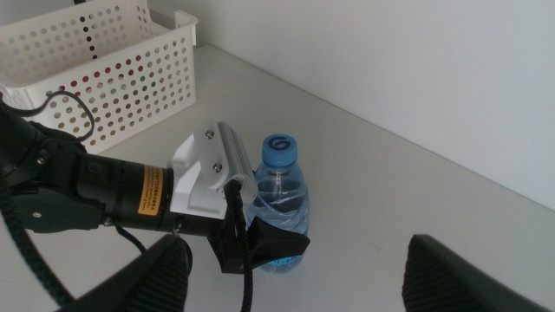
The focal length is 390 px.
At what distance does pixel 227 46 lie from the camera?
82.2 cm

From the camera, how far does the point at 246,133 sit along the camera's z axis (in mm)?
649

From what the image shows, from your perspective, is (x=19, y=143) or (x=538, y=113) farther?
(x=538, y=113)

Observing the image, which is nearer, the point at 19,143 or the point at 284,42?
the point at 19,143

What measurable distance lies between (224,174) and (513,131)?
15.98 inches

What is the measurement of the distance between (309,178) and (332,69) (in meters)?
0.20

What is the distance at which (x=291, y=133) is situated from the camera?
2.142 ft

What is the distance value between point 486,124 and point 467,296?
51.2cm

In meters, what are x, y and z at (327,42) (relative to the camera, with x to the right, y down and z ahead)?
(0.081, -0.185, 0.640)

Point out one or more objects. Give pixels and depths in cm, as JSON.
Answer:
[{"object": "perforated dustbin", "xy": [113, 78], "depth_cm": 52.7}, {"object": "bottle", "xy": [279, 195], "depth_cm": 36.7}]

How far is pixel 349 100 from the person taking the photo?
66.8 centimetres

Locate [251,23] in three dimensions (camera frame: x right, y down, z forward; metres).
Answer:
(-0.050, -0.247, 0.738)

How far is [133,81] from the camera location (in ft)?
1.83

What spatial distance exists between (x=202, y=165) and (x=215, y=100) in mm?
419

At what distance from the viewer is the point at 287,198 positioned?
36.9cm

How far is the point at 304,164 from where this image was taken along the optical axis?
59.7cm

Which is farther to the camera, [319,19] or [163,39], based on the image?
[319,19]

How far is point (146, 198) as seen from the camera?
1.059 ft
